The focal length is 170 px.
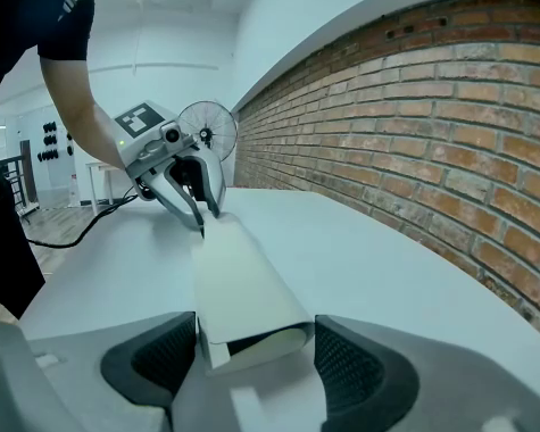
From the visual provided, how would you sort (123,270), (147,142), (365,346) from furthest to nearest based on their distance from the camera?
1. (147,142)
2. (123,270)
3. (365,346)

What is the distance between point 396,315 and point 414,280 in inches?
3.82

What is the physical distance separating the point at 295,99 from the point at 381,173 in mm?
779

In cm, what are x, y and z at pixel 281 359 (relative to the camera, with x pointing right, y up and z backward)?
(1.0, -10.1, -9.8)

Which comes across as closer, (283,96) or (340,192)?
(340,192)

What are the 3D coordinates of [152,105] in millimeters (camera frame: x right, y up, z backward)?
(-157, 158, -189)

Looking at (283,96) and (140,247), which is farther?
(283,96)

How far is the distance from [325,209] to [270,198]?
158mm

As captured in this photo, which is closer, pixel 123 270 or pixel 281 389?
pixel 281 389

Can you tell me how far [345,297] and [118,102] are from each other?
3209 mm

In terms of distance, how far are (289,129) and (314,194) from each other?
0.664 metres

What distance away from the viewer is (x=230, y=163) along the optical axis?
2757 mm

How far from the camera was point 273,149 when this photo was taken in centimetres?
131.1

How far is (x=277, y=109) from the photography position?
47.68 inches

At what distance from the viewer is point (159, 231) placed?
24.0 centimetres

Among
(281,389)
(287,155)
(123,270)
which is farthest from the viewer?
(287,155)

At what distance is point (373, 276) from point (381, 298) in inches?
1.62

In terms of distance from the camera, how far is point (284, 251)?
0.234 meters

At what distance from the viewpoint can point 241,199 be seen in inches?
17.80

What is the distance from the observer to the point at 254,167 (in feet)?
5.839

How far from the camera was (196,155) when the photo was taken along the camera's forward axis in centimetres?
20.6

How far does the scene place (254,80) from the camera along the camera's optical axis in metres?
1.256

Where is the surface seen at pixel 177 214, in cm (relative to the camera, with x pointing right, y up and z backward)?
(-9.8, 0.3, -16.8)
